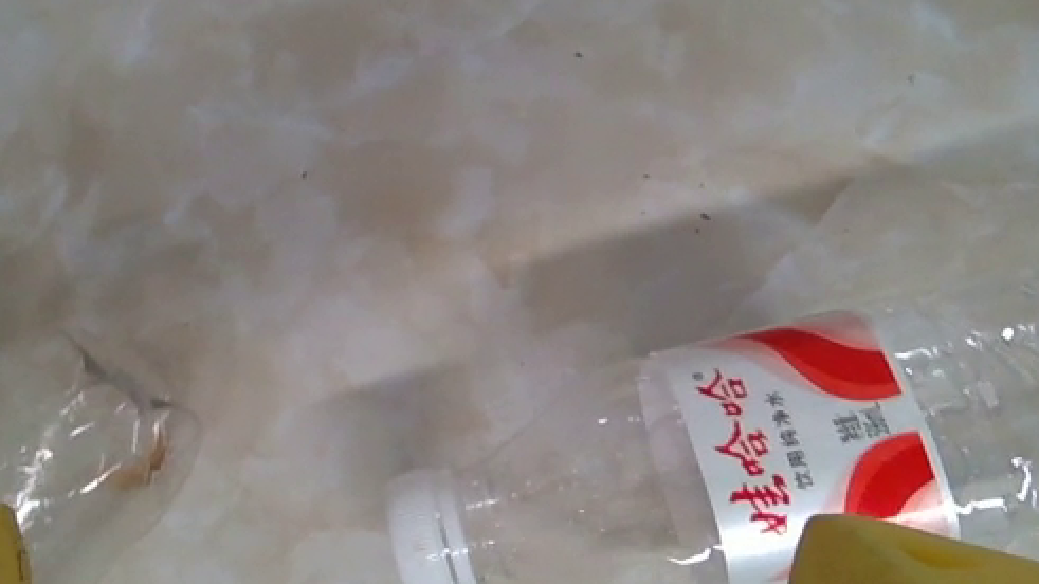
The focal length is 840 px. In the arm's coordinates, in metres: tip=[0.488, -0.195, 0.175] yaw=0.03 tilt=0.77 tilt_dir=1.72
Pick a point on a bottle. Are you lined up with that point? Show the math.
Bottle: pixel (661, 494)
Going straight down, the gripper lands at: (455, 534)
Error right in the image ≈ 0.046 m
Error up in the image ≈ 0.010 m
Image right, in the arm's axes = (cos(yaw), sin(yaw)) = (cos(0.03), sin(0.03)) = (1.000, 0.030)
Image up, in the arm's axes = (-sin(yaw), cos(yaw)) = (-0.030, 1.000)
Move = error right * image right + error up * image up = 0.046 * (1.000, 0.030) + 0.010 * (-0.030, 1.000) = (0.046, 0.011) m
Goal = tip + move = (0.488, -0.195) + (0.046, 0.011) = (0.534, -0.184) m
Length of the move = sqrt(0.046^2 + 0.011^2) = 0.047 m
Lined up (within 0.02 m)? 0.047 >= 0.02, so no
